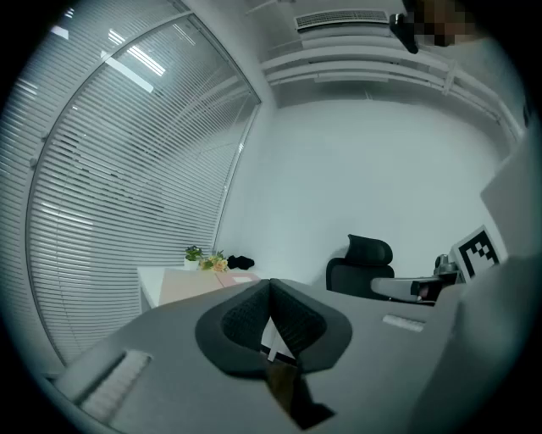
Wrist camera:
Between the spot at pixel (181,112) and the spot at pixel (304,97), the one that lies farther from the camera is the spot at pixel (304,97).
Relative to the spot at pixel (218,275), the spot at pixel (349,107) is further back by 42 centimetres.
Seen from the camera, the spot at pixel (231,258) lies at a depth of 101 centimetres.
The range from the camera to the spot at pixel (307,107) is 119 centimetres.
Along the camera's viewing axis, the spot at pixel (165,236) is 59 centimetres out.
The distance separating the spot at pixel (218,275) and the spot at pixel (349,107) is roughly 183 centimetres.
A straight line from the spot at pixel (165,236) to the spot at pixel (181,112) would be 72 centimetres long.
